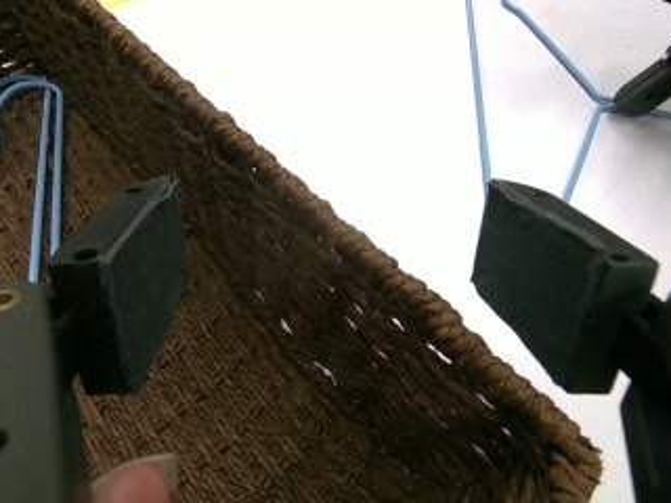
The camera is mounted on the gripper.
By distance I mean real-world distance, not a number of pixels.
Operator: I'm wondering how far point (61,189) is from point (202,418). Roughly is fine.
Robot: 167 millimeters
Operator: I'm wondering how far point (554,55) is from point (581,424). Roughly is fine.
Robot: 325 millimeters
Operator: I'm wondering how far point (409,114) is from point (258,82). Roughly is fine.
Robot: 118 millimeters
Operator: I'm trying to tell which is farther from the camera, point (420,128) or point (581,424).
Robot: point (420,128)
Operator: What's the distance to point (61,189) from the camera position? Roughly is fine.
Robot: 268 millimeters
